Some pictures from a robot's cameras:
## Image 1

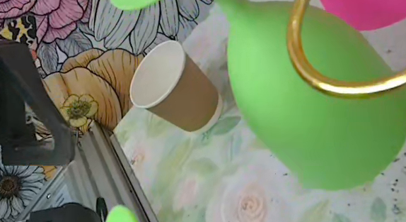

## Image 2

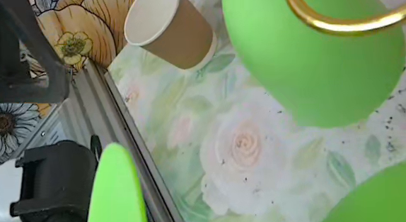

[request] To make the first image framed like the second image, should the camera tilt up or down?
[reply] down
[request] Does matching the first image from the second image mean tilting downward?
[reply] no
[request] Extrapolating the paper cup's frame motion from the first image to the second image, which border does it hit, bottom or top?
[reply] top
